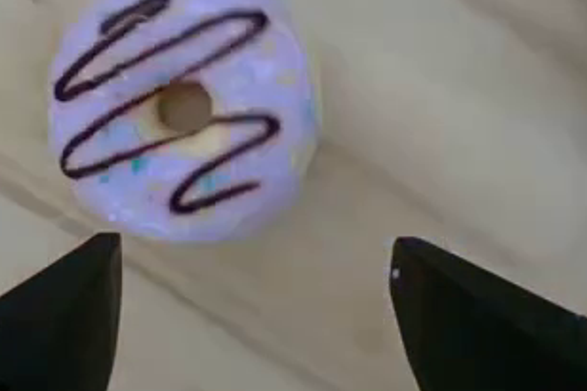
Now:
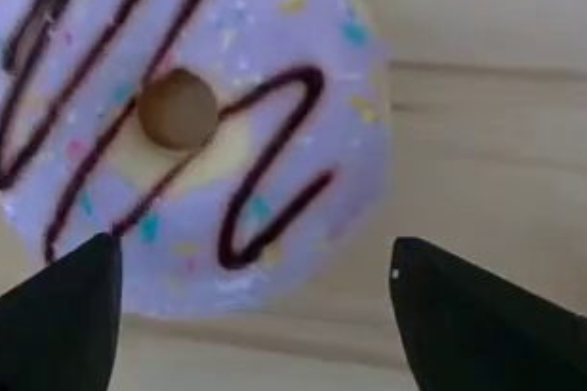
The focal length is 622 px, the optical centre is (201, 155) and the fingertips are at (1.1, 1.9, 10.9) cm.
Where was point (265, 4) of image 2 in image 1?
[268, 71]
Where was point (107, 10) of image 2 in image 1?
[178, 28]
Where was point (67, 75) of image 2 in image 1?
[136, 53]
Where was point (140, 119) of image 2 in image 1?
[159, 101]
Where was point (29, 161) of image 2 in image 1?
[87, 91]
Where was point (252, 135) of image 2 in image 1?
[226, 140]
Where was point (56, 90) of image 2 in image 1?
[125, 58]
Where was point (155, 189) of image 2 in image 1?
[151, 145]
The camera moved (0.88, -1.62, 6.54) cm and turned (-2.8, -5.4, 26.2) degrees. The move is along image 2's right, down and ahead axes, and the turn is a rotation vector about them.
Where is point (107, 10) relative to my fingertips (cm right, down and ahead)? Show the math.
Match in image 1: (178, 28)
Lens distortion: small
Without the rotation = (178, 28) rotated by (2.8, 5.4, -26.2) degrees = (174, 8)
Parallax in x = 174 - 107 = 67 px
Pixels from centre = 174 - 201 = -27 px
Depth = (focal length × move right - pixels from centre × move ahead) / parallax = (622 × 0.88 - (-27) × 6.54) / 67 = (547.36 - (-176.58)) / 67 = 723.94 / 67 = 10.8 cm
Right of the camera = (x - centre x) × depth / focal length = (107 - 201) × 10.8 / 622 = -1.6 cm
Down from the camera = (y - centre y) × depth / focal length = (10 - 155) × 10.8 / 622 = -2.5 cm
Offset = (right, down, depth) - fingertips = (-1.6, -2.5, 10.8) - (1.1, 1.9, 10.9) = (-2.7, -4.4, -0.1) cm
Between the fingers? no
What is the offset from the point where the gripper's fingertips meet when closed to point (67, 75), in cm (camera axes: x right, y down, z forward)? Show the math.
Match in image 1: (136, 53)
Lens distortion: small
Without the rotation = (136, 53) rotated by (2.8, 5.4, -26.2) degrees = (147, 50)
Parallax in x = 147 - 67 = 80 px
Pixels from centre = 147 - 201 = -54 px
Depth = (focal length × move right - pixels from centre × move ahead) / parallax = (622 × 0.88 - (-54) × 6.54) / 80 = (547.36 - (-353.16)) / 80 = 900.52 / 80 = 11.3 cm
Right of the camera = (x - centre x) × depth / focal length = (67 - 201) × 11.3 / 622 = -2.4 cm
Down from the camera = (y - centre y) × depth / focal length = (75 - 155) × 11.3 / 622 = -1.5 cm
Offset = (right, down, depth) - fingertips = (-2.4, -1.5, 11.3) - (1.1, 1.9, 10.9) = (-3.5, -3.4, 0.4) cm
Between the fingers? no
